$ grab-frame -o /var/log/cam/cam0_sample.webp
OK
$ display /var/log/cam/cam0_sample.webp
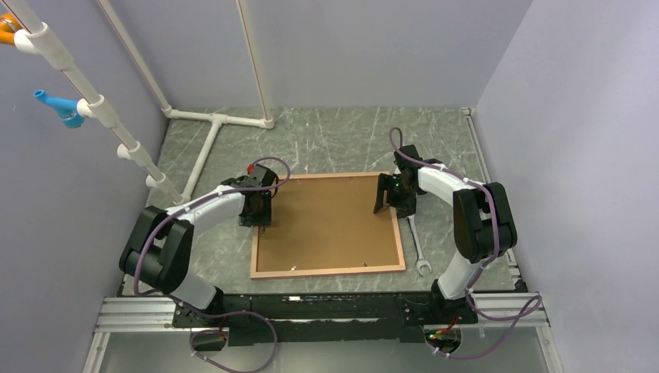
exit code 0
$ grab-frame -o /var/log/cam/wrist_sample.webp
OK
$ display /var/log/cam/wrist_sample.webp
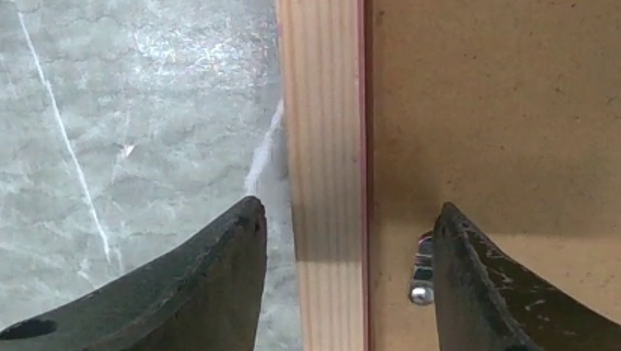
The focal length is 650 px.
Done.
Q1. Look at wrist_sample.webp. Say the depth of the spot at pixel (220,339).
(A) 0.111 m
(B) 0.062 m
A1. A

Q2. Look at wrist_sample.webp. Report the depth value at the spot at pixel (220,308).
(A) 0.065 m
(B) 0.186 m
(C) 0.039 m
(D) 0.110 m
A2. D

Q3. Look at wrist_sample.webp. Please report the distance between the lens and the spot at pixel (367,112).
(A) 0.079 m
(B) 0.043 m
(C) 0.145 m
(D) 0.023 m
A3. C

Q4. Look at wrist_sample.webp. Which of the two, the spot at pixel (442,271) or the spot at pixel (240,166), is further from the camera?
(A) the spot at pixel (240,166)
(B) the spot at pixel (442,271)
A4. A

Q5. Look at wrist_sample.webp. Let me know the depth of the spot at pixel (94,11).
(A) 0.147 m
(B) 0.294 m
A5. A

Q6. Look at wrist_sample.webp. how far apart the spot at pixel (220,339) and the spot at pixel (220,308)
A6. 0.005 m

